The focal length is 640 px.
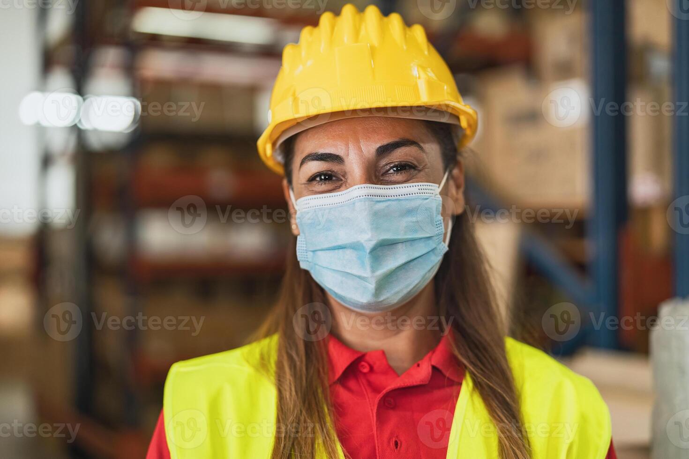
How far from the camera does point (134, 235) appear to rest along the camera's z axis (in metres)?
4.81

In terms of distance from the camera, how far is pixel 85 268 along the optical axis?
5.72 meters

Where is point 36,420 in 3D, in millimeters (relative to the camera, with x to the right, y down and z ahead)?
(-3080, 1909, 6441)

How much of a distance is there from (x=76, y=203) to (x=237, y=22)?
2140 mm

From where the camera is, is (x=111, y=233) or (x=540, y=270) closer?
(x=540, y=270)

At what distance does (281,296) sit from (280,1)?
3162mm

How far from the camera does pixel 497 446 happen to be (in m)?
1.65

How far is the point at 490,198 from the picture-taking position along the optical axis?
4492 mm

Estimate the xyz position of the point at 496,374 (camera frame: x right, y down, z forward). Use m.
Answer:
(0.42, 0.40, 1.78)

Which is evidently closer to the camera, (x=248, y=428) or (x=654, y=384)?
(x=248, y=428)

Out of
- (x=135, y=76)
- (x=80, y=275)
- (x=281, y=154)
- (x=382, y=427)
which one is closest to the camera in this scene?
(x=382, y=427)

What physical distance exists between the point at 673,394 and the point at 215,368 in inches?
53.7

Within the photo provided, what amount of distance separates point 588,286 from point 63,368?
17.7ft

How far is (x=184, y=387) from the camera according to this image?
167cm

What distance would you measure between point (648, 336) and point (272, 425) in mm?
3376

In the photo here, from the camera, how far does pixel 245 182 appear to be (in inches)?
218

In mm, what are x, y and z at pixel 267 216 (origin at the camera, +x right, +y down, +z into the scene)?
(-702, -118, 5902)

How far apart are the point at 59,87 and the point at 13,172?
7.96ft

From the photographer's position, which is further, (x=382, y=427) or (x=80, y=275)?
(x=80, y=275)

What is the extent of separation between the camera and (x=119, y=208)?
5348mm

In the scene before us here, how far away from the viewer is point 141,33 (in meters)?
4.92

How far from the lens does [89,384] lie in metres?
5.87

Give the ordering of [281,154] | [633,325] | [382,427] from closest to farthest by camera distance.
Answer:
[382,427] < [281,154] < [633,325]
